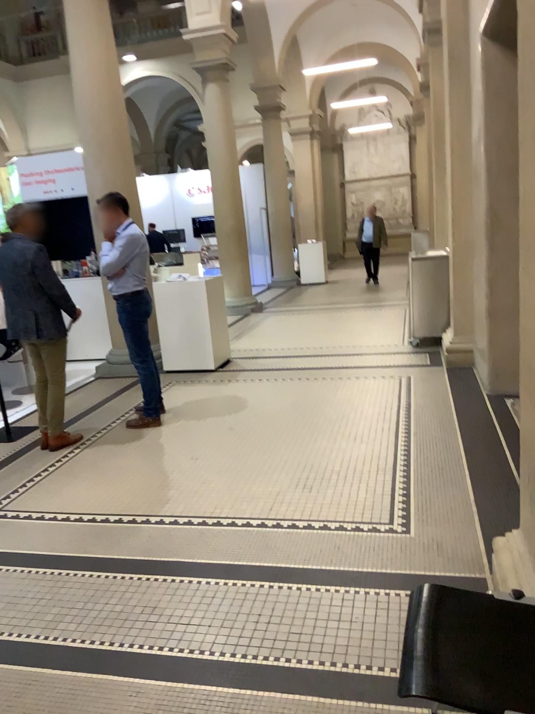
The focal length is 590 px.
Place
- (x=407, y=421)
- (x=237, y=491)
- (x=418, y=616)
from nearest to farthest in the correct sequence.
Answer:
(x=418, y=616) < (x=237, y=491) < (x=407, y=421)

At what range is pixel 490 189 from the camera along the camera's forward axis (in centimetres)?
470

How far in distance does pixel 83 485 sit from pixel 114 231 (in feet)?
6.32

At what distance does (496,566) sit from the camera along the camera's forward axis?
220 cm

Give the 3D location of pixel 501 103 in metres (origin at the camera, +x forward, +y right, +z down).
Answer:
(4.60, 1.81, -1.95)

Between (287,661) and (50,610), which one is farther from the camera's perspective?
(50,610)

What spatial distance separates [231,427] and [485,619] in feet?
10.3

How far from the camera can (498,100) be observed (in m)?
4.56

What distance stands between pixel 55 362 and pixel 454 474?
2798 millimetres

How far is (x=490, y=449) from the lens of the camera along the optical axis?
3688mm

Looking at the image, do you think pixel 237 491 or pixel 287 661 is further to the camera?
pixel 237 491

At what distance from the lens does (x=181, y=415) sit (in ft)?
16.2

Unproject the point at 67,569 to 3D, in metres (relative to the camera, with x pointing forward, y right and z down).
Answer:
(2.76, -0.94, 0.99)

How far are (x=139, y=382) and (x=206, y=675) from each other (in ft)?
9.86

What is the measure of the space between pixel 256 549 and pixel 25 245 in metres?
2.65

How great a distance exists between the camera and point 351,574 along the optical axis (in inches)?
98.9

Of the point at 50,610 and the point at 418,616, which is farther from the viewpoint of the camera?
the point at 50,610

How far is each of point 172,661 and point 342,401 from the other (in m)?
2.97

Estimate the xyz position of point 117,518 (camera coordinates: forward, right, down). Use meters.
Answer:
(3.20, -0.82, 0.89)

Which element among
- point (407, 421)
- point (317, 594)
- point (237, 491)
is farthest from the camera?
point (407, 421)

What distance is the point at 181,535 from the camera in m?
2.96

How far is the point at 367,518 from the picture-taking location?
2971 mm

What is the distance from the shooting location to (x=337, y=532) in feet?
9.41
